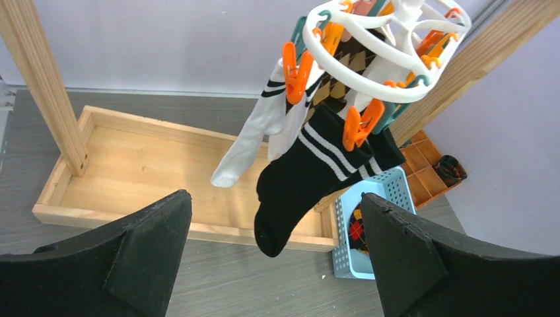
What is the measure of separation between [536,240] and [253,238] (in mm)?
733

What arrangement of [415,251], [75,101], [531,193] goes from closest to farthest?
[415,251] < [75,101] < [531,193]

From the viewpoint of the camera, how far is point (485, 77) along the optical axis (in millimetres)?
814

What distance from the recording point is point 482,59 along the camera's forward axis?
1.105ft

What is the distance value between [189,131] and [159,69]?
0.182 metres

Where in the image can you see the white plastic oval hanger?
(403, 94)

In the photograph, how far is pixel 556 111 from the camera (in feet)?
2.237

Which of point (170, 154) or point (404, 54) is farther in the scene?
point (170, 154)

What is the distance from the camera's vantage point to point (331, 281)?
628 millimetres

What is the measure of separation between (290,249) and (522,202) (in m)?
0.640

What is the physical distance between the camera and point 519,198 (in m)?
0.755

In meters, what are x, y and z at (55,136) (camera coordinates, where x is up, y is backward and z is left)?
(0.038, -0.447, 0.355)

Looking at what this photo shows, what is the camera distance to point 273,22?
2.181 ft

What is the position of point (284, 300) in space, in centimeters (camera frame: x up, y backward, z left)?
(-28.3, -57.3, -0.9)

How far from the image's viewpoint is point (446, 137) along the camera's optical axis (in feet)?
3.056

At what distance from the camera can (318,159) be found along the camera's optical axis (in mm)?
304

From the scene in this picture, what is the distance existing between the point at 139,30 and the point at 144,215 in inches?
24.49

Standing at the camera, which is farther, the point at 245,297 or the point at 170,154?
the point at 170,154
